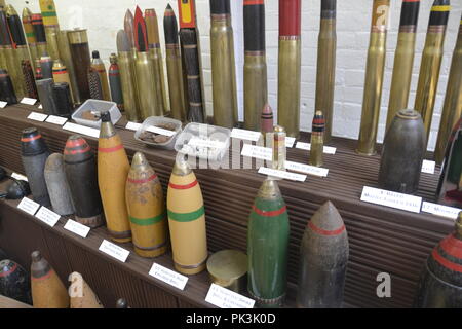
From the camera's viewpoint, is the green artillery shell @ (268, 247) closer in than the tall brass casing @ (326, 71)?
yes
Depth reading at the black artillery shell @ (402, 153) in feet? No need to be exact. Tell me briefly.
4 feet, roughly.
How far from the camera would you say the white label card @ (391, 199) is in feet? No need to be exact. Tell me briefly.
Its depth is about 4 feet.
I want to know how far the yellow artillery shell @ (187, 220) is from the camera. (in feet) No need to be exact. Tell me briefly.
It's about 5 feet away.
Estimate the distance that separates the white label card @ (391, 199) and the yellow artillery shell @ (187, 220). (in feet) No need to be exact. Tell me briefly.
~2 feet
